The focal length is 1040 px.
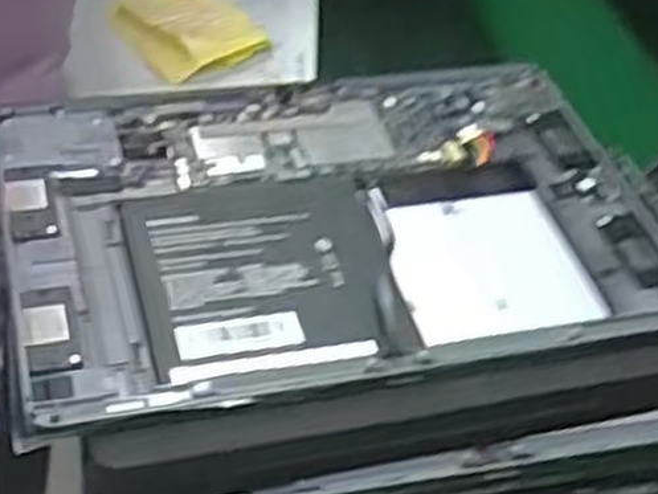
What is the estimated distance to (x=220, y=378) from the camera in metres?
0.350

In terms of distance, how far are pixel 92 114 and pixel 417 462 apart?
20.4 centimetres

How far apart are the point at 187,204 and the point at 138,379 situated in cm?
9.0

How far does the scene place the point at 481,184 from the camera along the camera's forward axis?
17.30 inches

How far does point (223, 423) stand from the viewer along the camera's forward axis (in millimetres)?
338

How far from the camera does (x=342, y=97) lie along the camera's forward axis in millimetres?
472

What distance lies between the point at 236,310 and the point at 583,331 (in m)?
0.128

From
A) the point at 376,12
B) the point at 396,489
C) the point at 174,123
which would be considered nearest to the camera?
the point at 396,489

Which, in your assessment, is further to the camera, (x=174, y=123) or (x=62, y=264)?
(x=174, y=123)

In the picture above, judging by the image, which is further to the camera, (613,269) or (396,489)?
(613,269)

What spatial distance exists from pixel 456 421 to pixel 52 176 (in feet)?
0.612

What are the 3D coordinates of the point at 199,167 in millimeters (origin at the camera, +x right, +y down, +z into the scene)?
(-54, -33, 432)

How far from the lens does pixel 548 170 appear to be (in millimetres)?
457

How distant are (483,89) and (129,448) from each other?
9.91 inches

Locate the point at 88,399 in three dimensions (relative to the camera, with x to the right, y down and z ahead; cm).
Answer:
(-7.9, 5.0, 33.6)

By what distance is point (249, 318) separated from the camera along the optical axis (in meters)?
0.370

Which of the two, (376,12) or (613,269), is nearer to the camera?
(613,269)

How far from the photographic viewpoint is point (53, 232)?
39.0 cm

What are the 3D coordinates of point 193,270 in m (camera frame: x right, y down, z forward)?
(-0.050, 0.009, 0.382)

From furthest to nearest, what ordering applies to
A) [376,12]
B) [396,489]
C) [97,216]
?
[376,12], [97,216], [396,489]

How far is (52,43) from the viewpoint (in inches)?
28.42

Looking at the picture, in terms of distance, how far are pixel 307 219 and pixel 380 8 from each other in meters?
0.656

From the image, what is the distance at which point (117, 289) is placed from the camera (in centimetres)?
37.3
